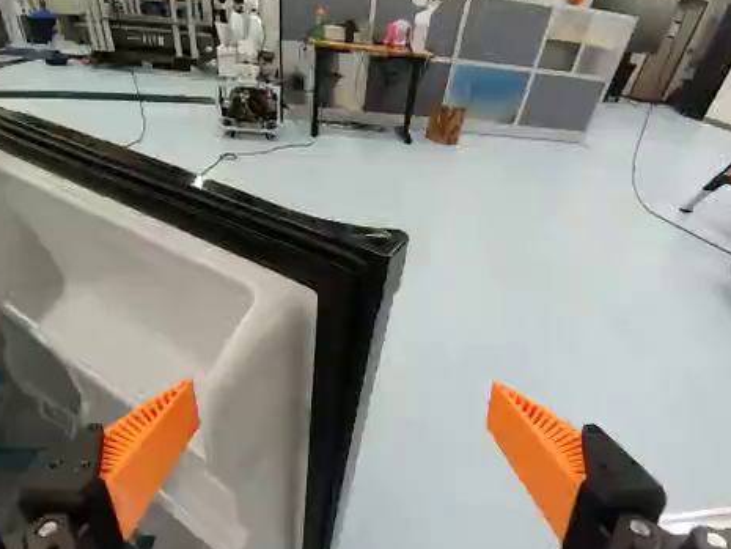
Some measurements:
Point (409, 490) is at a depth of 2.9 feet.
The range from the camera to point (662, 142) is 16.7 feet.
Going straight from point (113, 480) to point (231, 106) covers 11.2 feet.
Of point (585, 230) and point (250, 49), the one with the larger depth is point (250, 49).
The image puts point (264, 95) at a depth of 10.1 feet.
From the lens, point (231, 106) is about 10.0 feet away.
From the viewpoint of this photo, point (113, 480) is 0.4 feet away.
